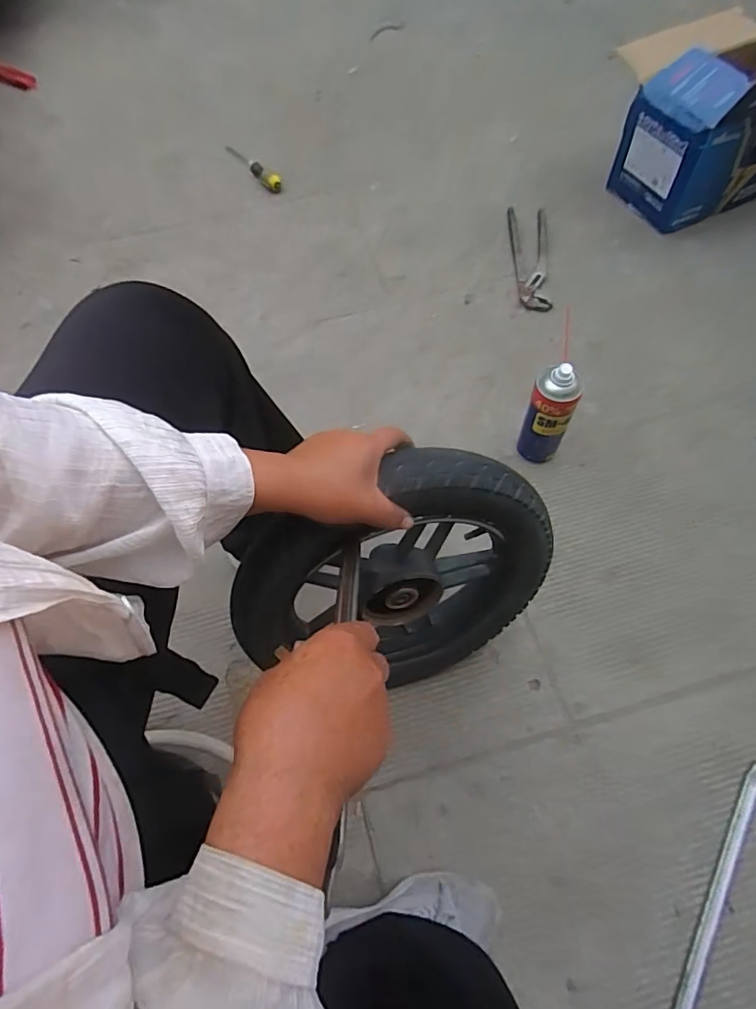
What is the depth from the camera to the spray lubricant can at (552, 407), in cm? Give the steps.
Edge pixels: (569, 363), (527, 461)
Physical size across the line of sight ≈ 15.7 cm
Apparent size = sqrt((569 - 527)^2 + (461 - 363)^2) = 107 px
Focal length ≈ 540 px
Depth = focal length * physical size / apparent size = 540 * 15.7 / 107 = 79.2 cm
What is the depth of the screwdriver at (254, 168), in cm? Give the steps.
Edge pixels: (228, 145), (278, 194)
Physical size across the line of sight ≈ 16.4 cm
Apparent size = sqrt((278 - 228)^2 + (194 - 145)^2) = 70 px
Depth = focal length * physical size / apparent size = 540 * 16.4 / 70 = 126.5 cm
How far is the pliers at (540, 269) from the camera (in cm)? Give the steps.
Edge pixels: (538, 209), (544, 313)
Physical size across the line of sight ≈ 21.0 cm
Apparent size = sqrt((544 - 538)^2 + (313 - 209)^2) = 104 px
Depth = focal length * physical size / apparent size = 540 * 21.0 / 104 = 109.0 cm
